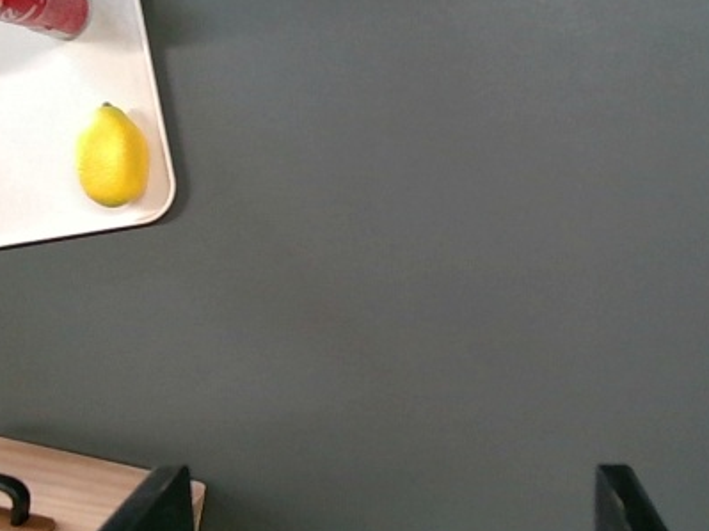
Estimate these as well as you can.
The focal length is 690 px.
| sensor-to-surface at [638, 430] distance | 60.4 cm |
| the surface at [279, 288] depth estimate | 62.2 cm |
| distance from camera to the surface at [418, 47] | 57.7 cm |
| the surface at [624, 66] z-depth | 55.8 cm |
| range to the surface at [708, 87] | 55.3 cm |
